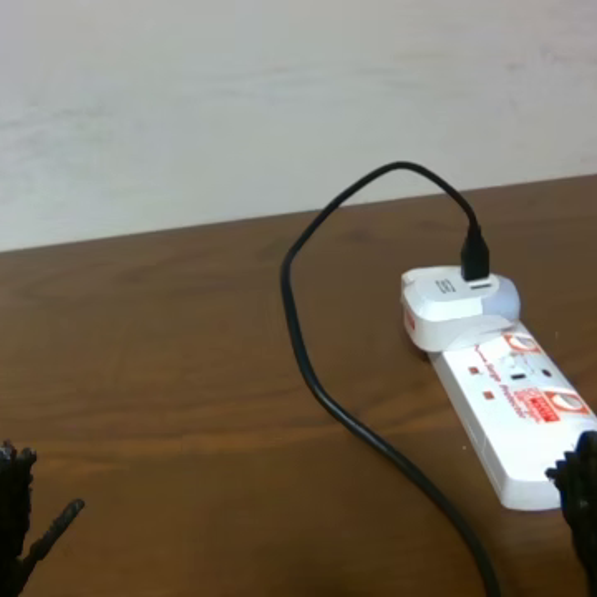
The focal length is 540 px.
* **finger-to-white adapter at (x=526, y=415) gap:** 23.7cm
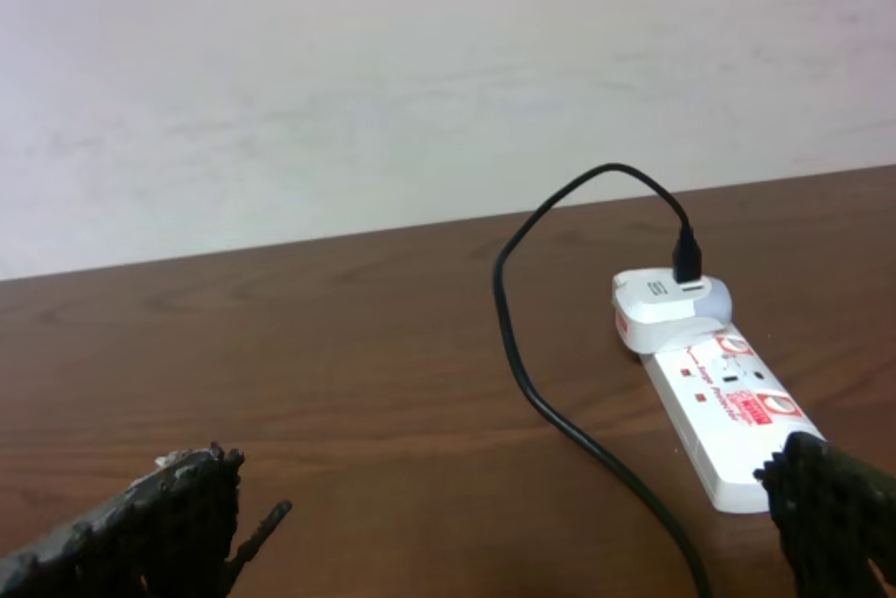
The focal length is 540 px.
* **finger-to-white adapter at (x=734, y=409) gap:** 24.3cm
